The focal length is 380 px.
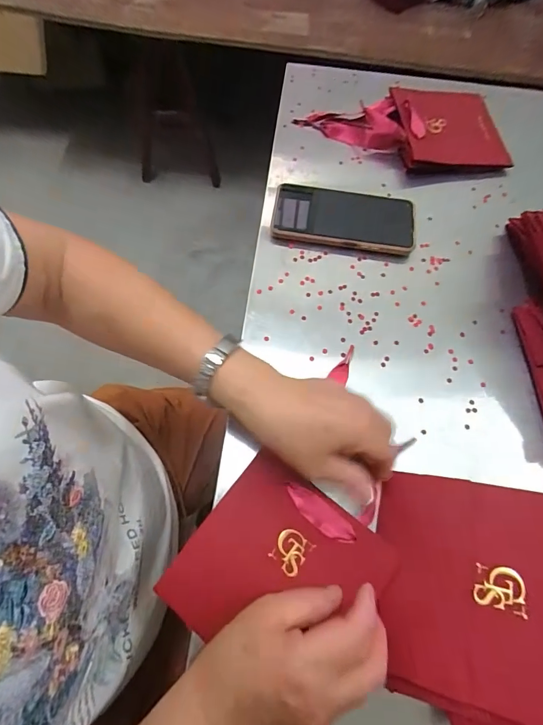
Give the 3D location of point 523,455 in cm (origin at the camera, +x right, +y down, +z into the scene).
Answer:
(23.5, 8.6, 35.9)

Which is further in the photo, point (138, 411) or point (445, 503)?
point (138, 411)

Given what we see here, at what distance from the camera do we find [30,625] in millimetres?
196

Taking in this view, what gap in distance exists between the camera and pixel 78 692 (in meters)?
0.234

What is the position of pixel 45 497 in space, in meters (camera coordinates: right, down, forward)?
(-0.130, 0.077, 0.222)

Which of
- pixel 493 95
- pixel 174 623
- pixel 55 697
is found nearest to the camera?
pixel 55 697

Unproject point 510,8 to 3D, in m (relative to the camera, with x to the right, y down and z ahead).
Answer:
(0.737, -1.088, 1.159)

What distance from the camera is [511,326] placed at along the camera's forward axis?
1.352ft

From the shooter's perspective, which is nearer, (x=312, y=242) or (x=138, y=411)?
(x=312, y=242)

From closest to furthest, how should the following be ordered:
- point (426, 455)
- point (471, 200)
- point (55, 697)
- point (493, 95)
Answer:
point (55, 697)
point (426, 455)
point (471, 200)
point (493, 95)

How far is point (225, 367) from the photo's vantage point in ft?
0.912

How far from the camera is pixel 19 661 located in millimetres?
184

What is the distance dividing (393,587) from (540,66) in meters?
1.451

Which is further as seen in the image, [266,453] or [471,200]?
[471,200]

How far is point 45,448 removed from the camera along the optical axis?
0.718 ft

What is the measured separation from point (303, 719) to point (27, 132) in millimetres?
2399

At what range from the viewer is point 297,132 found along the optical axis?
0.518 meters

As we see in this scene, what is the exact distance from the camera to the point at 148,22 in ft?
3.320

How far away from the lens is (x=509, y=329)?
0.411 metres

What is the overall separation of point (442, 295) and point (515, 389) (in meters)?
0.121

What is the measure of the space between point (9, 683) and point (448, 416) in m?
0.360

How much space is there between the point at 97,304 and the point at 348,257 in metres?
0.277

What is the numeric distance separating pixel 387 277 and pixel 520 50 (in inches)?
47.94
